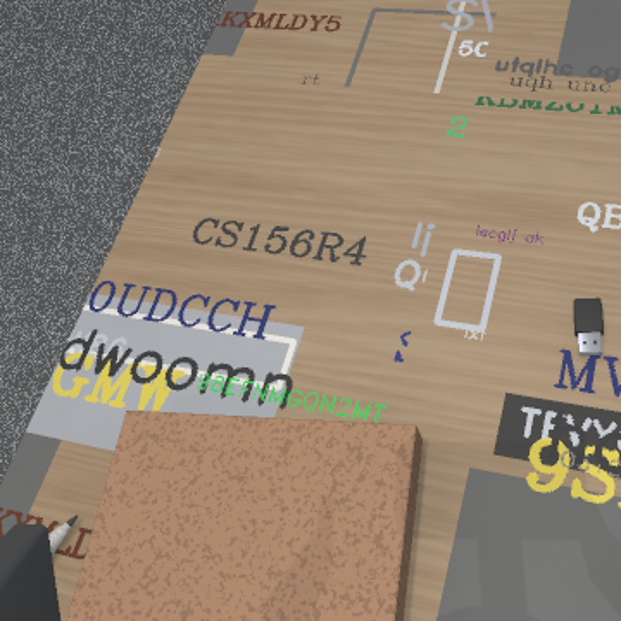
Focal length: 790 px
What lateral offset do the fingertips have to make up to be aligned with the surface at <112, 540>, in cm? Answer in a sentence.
Seen from the wrist camera, the surface at <112, 540> is offset from the fingertips by 14.9 cm to the left.
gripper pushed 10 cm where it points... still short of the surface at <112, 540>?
Yes.
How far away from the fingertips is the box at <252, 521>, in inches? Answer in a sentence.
The distance separating the box at <252, 521> from the fingertips is 12.0 in.
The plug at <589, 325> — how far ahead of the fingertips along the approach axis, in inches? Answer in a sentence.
Along the tool axis, the plug at <589, 325> sits beyond the tool tip by 12.5 in.
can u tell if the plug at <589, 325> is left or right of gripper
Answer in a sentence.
Compared with the jaws, the plug at <589, 325> is off to the right.
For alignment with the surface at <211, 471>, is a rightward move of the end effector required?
No.
